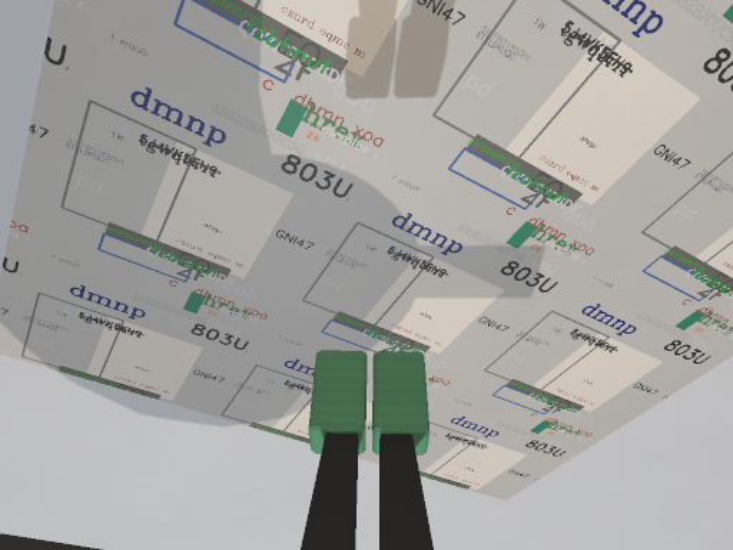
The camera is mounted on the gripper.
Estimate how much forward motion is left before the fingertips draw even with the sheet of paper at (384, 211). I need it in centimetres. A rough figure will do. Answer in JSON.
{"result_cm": 5}
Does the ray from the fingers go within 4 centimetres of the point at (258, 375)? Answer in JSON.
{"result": false}
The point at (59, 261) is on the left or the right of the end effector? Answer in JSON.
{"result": "left"}
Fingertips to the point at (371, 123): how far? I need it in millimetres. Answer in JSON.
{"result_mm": 56}
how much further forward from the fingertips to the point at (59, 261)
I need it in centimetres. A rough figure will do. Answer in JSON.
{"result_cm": 5}
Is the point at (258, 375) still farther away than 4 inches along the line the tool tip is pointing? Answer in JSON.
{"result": false}
